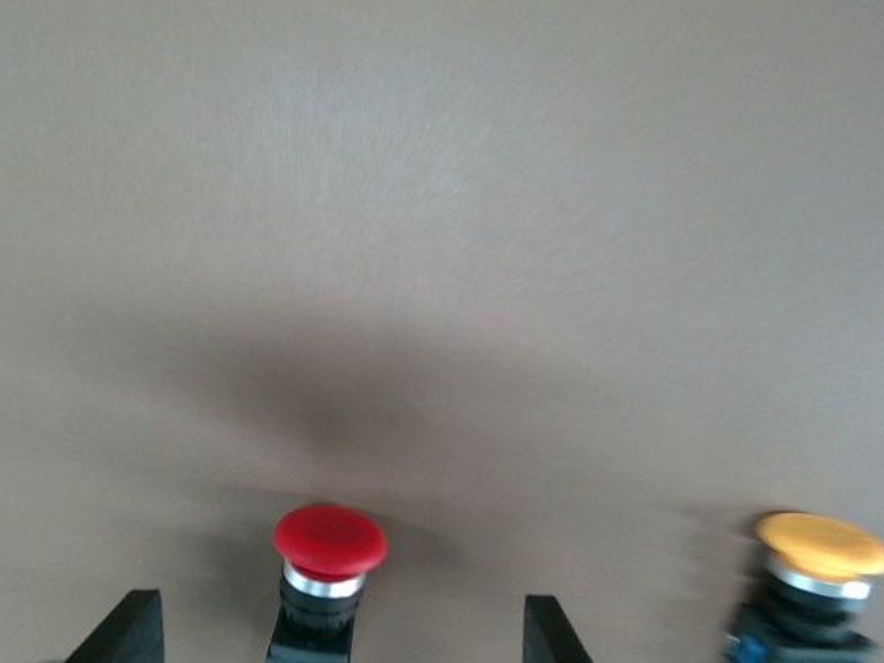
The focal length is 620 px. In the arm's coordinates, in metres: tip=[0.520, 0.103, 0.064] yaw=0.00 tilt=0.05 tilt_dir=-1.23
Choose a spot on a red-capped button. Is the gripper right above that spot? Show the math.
Red-capped button: pixel (327, 545)
Where the gripper would land: (354, 541)
Error right in the picture ≈ -0.009 m
Error up in the picture ≈ -0.001 m
Picture right, in the arm's axes = (cos(yaw), sin(yaw)) = (cos(0.00), sin(0.00)) = (1.000, 0.000)
Picture up, in the arm's axes = (-sin(yaw), cos(yaw)) = (0.000, 1.000)
Move = error right · picture right + error up · picture up = -0.009 · (1.000, 0.000) + (-0.001) · (0.000, 1.000) = (-0.009, -0.001) m
Goal = tip + move = (0.520, 0.103) + (-0.009, -0.001) = (0.511, 0.102) m
Length of the move = √((-0.009)² + (-0.001)²) = 0.009 m
Lined up (within 0.02 m)? 0.009 < 0.02, so yes
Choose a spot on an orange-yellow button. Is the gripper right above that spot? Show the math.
Orange-yellow button: pixel (822, 552)
Where the gripper would land: (354, 541)
Error right in the picture ≈ 0.164 m
Error up in the picture ≈ -0.008 m
Picture right, in the arm's axes = (cos(yaw), sin(yaw)) = (cos(0.00), sin(0.00)) = (1.000, 0.000)
Picture up, in the arm's axes = (-sin(yaw), cos(yaw)) = (0.000, 1.000)
Move = error right · picture right + error up · picture up = 0.164 · (1.000, 0.000) + (-0.008) · (0.000, 1.000) = (0.164, -0.008) m
Goal = tip + move = (0.520, 0.103) + (0.164, -0.008) = (0.684, 0.095) m
Length of the move = √(0.164² + (-0.008)²) = 0.164 m
Lined up (within 0.02 m)? 0.164 ≥ 0.02, so no
